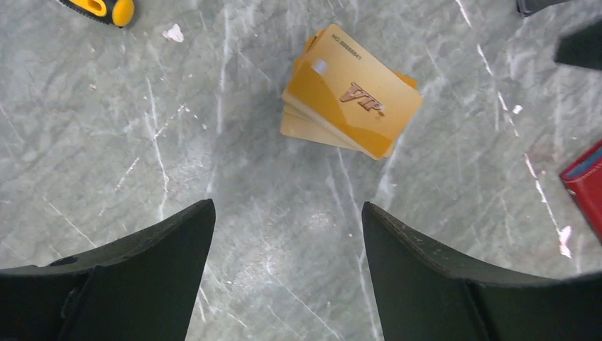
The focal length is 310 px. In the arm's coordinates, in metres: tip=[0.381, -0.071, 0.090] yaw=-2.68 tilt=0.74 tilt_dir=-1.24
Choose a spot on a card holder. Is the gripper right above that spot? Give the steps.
Card holder: at (582, 174)
Going straight down, the gripper lands at: (280, 179)
Error right in the picture ≈ 0.243 m
Error up in the picture ≈ 0.003 m
Picture right, in the arm's axes = (cos(yaw), sin(yaw)) = (cos(-2.68), sin(-2.68)) = (-0.895, -0.445)
Picture up, in the arm's axes = (-sin(yaw), cos(yaw)) = (0.445, -0.895)
Move = error right × picture right + error up × picture up = 0.243 × (-0.895, -0.445) + 0.003 × (0.445, -0.895) = (-0.216, -0.111) m
Target = tip + move = (0.381, -0.071) + (-0.216, -0.111) = (0.165, -0.182) m
Distance to move = √((-0.216)² + (-0.111)²) = 0.243 m
Lined up (within 0.02 m)? 0.243 ≥ 0.02, so no
